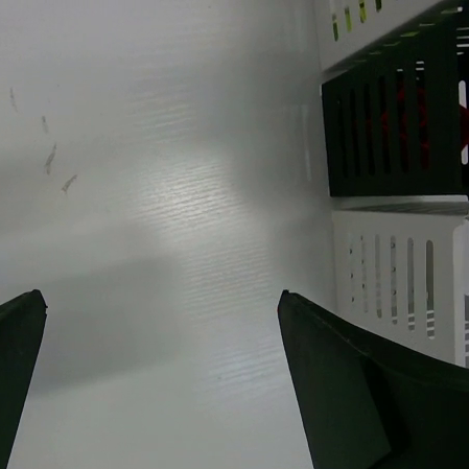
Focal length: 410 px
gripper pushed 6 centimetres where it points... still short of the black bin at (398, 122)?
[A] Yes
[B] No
[A]
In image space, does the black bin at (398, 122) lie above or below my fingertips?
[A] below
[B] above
[B]
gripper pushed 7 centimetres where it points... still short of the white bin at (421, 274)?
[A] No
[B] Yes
[A]
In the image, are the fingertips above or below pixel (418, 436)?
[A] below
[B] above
[B]
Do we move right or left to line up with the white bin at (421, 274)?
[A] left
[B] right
[B]
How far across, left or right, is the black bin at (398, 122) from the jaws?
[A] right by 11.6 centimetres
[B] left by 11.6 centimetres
[A]
